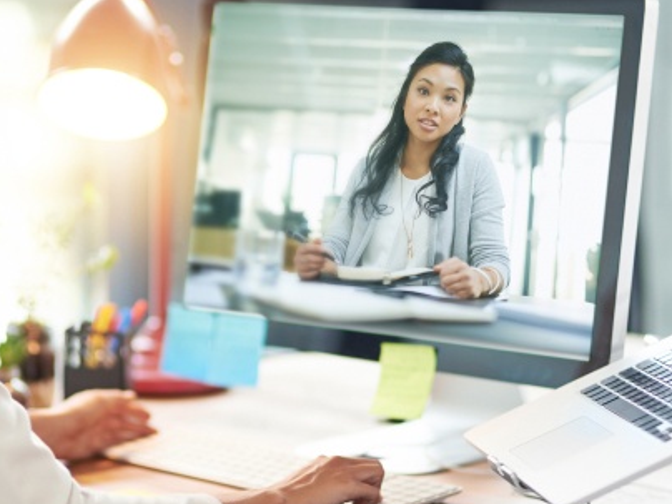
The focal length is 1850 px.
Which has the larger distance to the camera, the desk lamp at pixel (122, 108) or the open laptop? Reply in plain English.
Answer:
Checking the desk lamp at pixel (122, 108) against the open laptop, the farther from the camera turns out to be the desk lamp.
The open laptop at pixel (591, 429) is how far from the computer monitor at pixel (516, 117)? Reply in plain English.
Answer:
The segment joining the computer monitor at pixel (516, 117) and the open laptop at pixel (591, 429) has a length of 0.39m.
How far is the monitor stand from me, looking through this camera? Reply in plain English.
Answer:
Looking through the camera, the monitor stand is about 2.17m away.
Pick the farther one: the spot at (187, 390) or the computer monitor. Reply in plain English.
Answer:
Between the spot at (187, 390) and the computer monitor, the one lying at greater depth is the spot at (187, 390).
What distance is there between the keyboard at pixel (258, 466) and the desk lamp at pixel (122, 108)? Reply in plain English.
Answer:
A string stretched from the keyboard at pixel (258, 466) to the desk lamp at pixel (122, 108) would measure 0.60m.
